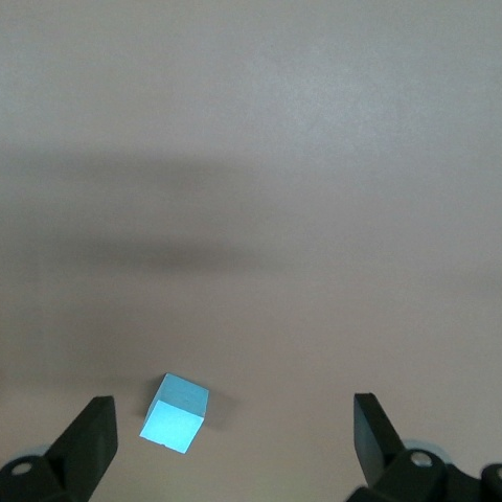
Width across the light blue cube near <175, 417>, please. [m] 0.064 m
